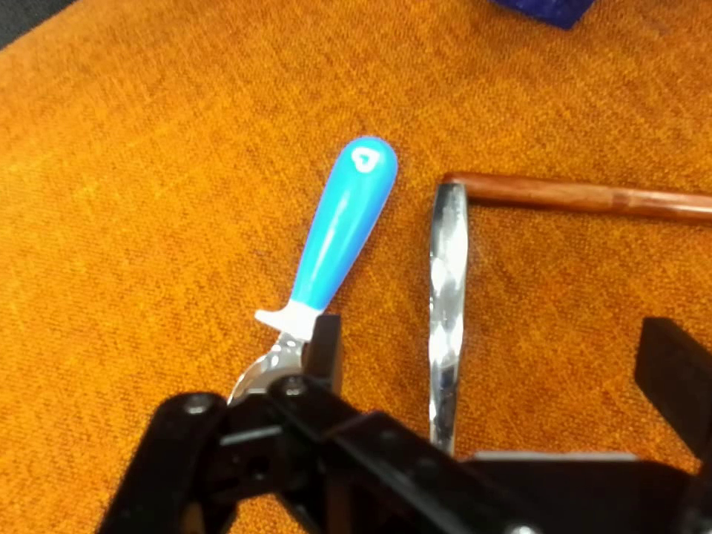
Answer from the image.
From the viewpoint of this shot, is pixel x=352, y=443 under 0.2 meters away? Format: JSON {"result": true}
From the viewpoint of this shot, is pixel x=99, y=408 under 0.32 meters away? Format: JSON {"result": true}
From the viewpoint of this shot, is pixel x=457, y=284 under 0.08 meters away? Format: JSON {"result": false}
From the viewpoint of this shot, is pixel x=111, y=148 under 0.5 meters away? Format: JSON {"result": true}
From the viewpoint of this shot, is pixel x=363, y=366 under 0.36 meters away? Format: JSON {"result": true}
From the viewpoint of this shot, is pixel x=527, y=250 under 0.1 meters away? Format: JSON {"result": false}
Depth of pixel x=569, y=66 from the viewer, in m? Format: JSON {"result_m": 0.217}
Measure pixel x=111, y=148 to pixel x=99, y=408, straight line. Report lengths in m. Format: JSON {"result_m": 0.115}
